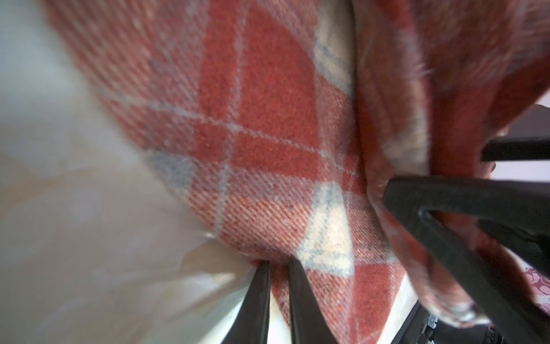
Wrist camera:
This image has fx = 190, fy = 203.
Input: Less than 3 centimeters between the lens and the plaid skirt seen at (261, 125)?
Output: No.
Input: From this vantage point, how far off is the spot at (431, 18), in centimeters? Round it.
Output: 7 centimeters.
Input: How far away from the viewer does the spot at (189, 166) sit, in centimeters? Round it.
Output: 6 centimeters.
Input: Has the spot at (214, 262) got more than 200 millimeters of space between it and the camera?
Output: No.
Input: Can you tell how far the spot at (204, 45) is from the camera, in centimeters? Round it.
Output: 5 centimeters.
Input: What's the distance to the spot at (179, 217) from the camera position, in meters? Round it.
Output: 0.07 meters.
